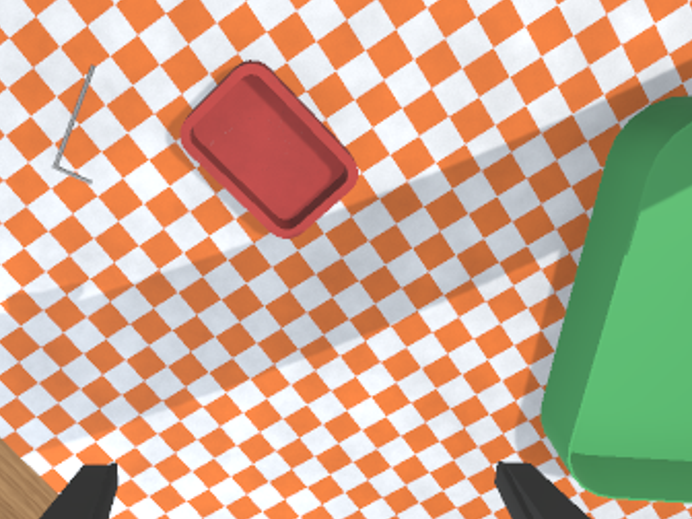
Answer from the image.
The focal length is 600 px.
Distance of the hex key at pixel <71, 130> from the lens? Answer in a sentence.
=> It's roughly 386 mm from the lens.
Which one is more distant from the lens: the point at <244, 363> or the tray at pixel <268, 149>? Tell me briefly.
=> The point at <244, 363>.
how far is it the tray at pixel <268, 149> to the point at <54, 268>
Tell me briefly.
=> approx 187 mm
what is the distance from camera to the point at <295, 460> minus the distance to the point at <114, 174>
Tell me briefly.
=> Something like 123 mm.
